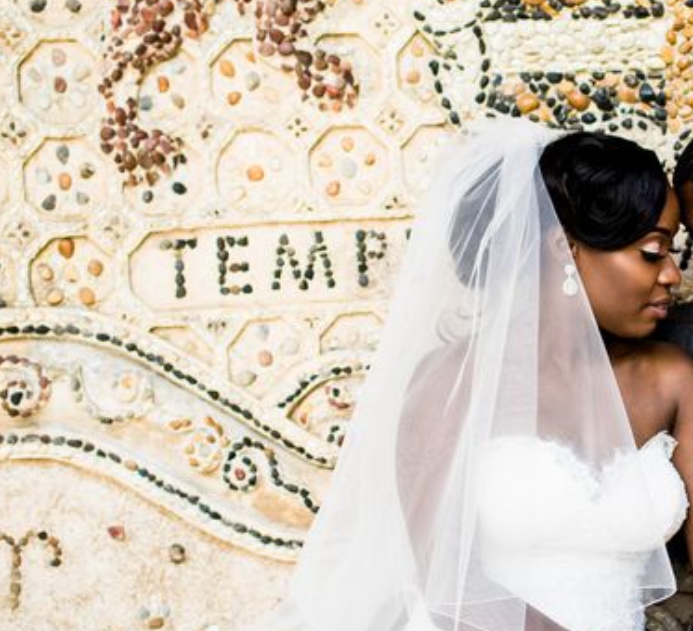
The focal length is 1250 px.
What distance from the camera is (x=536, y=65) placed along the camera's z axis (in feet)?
10.9

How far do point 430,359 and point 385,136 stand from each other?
2.71 feet

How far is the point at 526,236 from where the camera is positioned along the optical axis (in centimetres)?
275

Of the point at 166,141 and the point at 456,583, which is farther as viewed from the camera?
the point at 166,141

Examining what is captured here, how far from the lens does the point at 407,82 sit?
3.40 meters

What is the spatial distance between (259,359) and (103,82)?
0.86 metres

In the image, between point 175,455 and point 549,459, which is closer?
point 549,459

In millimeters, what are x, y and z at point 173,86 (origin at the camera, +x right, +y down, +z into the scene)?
(-471, -628, 3435)

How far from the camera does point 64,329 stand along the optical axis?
3.47m

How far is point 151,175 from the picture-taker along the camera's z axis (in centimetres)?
345

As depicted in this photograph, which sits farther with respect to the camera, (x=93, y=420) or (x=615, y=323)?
(x=93, y=420)

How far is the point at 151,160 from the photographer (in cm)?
343

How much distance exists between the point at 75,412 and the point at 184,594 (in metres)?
0.58

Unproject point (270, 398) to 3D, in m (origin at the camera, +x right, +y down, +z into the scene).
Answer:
(-0.21, 0.23, 3.46)

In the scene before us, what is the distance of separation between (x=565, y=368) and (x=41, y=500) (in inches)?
60.0

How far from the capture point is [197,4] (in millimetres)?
3387

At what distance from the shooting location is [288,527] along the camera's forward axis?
3461 mm

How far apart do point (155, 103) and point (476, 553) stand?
1.53 m

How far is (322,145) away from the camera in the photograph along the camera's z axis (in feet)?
11.3

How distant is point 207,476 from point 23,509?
50 cm

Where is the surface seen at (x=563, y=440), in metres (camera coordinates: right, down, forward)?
(0.49, 0.28, 2.78)
